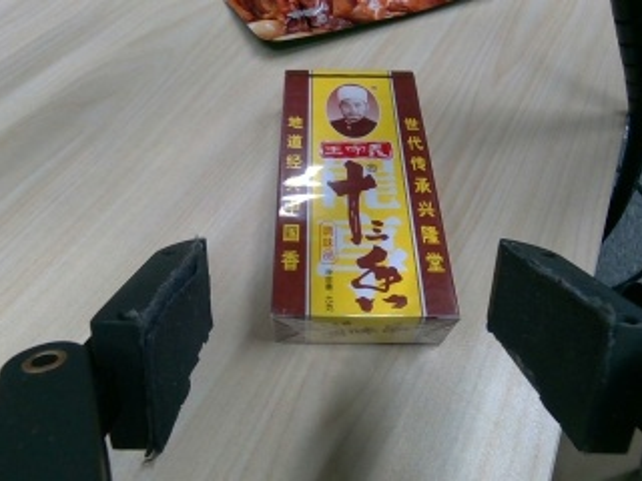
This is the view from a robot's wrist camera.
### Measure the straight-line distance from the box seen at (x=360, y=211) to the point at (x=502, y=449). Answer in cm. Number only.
9.0

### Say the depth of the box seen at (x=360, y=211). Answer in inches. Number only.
6.1

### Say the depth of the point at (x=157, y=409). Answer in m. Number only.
0.070

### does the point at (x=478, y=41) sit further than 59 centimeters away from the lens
No.

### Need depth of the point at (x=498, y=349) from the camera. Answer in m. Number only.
0.155

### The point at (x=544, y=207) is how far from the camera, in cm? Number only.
19.0

